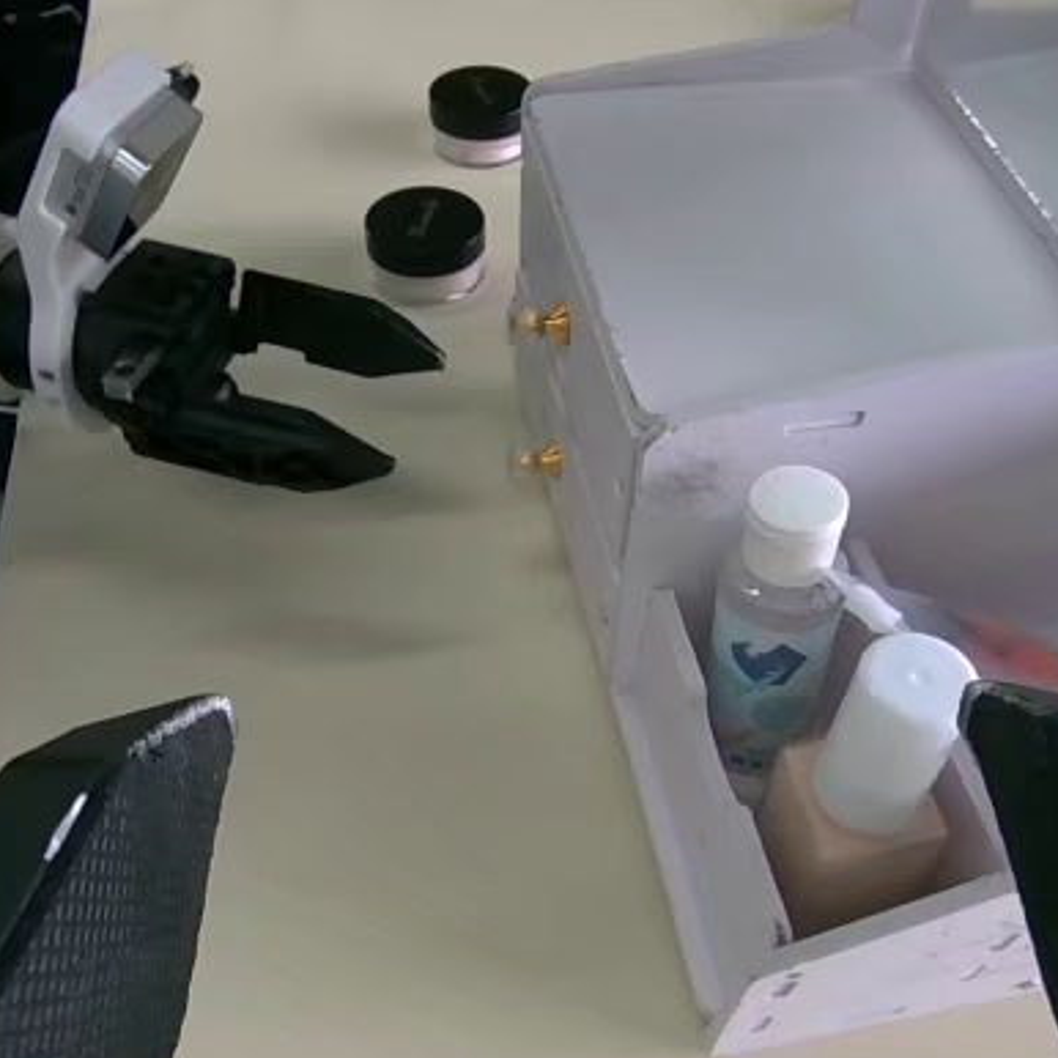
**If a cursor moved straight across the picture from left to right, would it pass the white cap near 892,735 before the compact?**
no

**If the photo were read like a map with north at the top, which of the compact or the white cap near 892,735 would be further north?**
the compact

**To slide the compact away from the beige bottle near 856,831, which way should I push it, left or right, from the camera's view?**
left

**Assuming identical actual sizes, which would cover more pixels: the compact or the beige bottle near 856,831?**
the beige bottle

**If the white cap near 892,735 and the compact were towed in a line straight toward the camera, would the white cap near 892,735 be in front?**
yes

